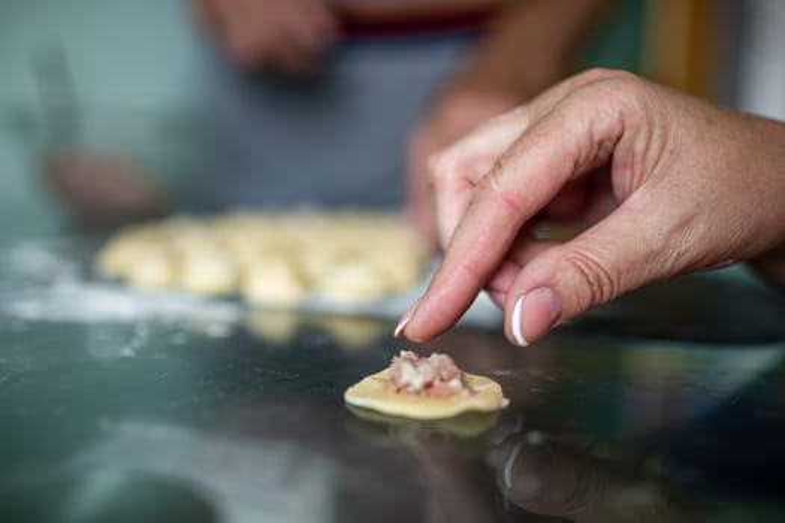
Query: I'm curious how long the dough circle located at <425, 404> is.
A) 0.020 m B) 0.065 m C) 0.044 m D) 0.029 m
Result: C
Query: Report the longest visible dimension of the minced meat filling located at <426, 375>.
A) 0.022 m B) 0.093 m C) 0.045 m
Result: A
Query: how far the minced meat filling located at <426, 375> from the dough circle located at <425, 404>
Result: 0.011 m
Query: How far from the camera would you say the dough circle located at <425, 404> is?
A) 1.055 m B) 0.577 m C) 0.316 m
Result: C
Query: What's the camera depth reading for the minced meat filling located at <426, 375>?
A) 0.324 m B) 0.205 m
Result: A
